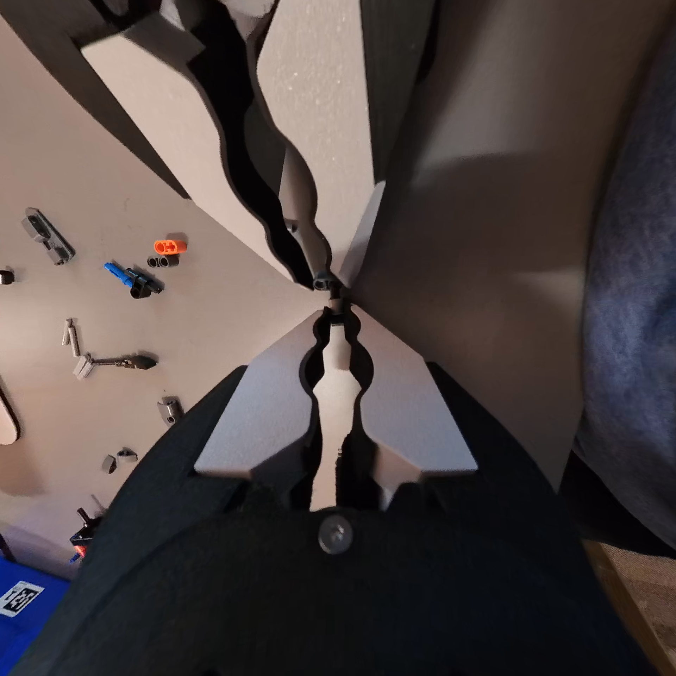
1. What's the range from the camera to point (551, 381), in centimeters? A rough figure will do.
14 centimeters
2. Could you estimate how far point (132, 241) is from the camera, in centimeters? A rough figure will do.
17 centimeters
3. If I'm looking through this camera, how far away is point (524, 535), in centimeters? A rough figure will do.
5 centimeters
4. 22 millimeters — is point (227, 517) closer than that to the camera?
no
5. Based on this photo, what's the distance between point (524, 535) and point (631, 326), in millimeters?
110 millimeters
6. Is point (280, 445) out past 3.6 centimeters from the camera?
yes
